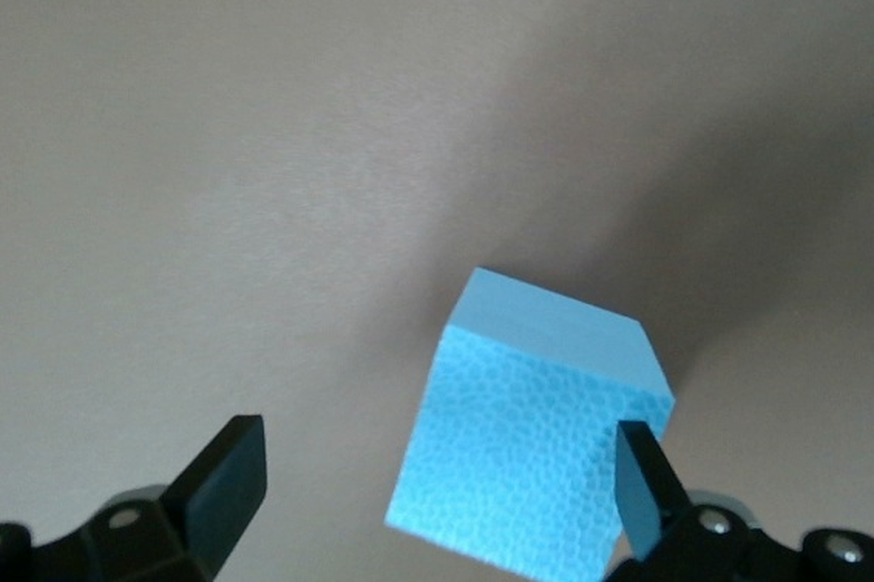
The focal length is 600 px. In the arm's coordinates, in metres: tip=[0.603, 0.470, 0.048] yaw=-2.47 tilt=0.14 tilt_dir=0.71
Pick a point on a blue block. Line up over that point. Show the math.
Blue block: at (528, 451)
Where the gripper would land: (446, 431)
Error right in the image ≈ 0.023 m
Error up in the image ≈ 0.002 m
Image right, in the arm's axes = (cos(yaw), sin(yaw)) = (cos(-2.47), sin(-2.47)) = (-0.783, -0.622)
Image up, in the arm's axes = (-sin(yaw), cos(yaw)) = (0.622, -0.783)
Move = error right · image right + error up · image up = 0.023 · (-0.783, -0.622) + 0.002 · (0.622, -0.783) = (-0.017, -0.016) m
New position = tip + move = (0.603, 0.470) + (-0.017, -0.016) = (0.586, 0.454) m
Distance to move = √((-0.017)² + (-0.016)²) = 0.023 m
Already lined up (within 0.02 m)? 0.023 ≥ 0.02, so no
